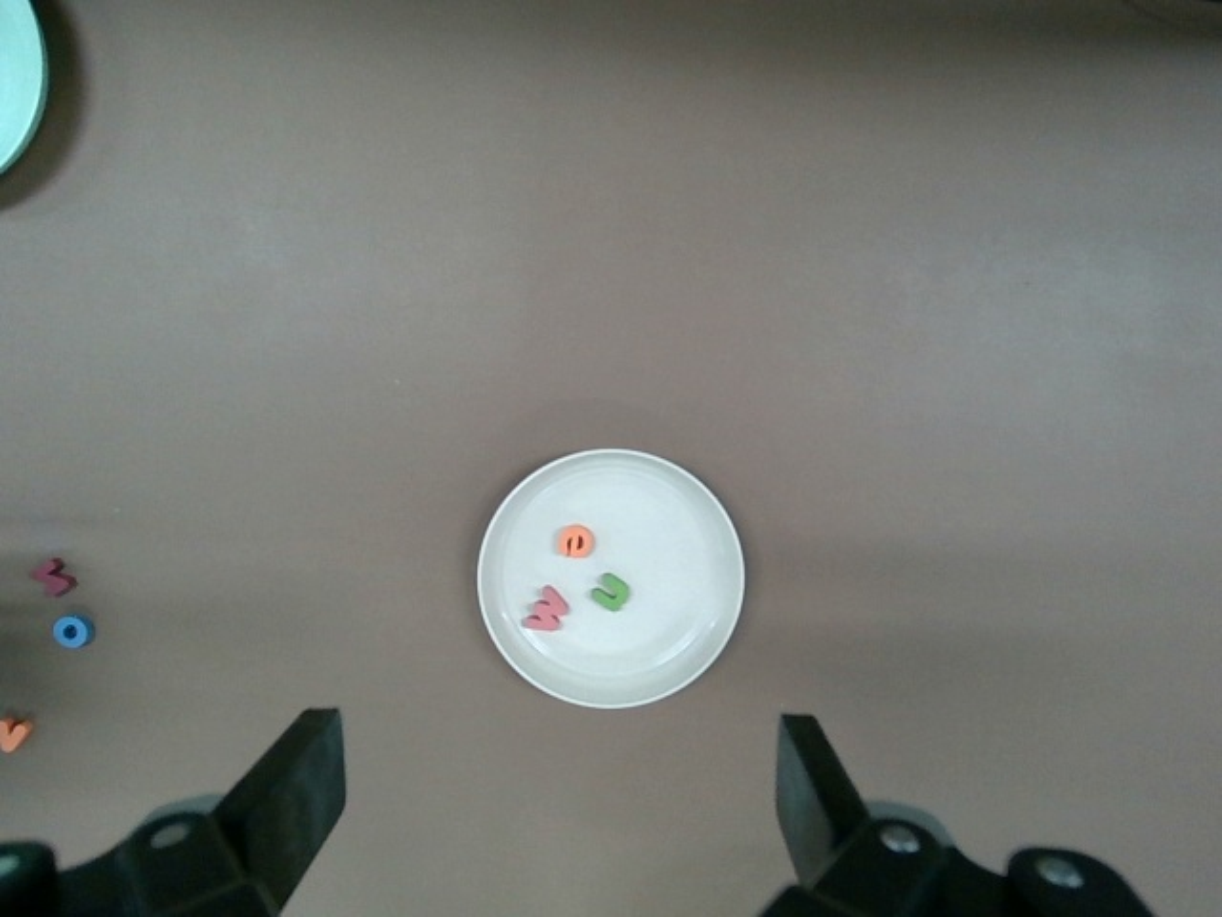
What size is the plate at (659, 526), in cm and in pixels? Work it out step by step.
Real size ≈ 19.8 cm
Opposite edges: (478, 578), (743, 578)
Size in the image = 743 - 478 = 265 px
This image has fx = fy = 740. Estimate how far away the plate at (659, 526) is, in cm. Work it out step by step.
Depth = focal length × real size / size in the image = 740 × 19.8 / 265 = 55.3 cm
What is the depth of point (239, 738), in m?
0.58
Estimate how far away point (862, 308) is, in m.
0.55
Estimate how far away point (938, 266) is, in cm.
54.9
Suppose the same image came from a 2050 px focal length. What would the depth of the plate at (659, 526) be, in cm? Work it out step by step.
Depth = focal length × real size / size in the image = 2050 × 19.8 / 265 = 153.2 cm
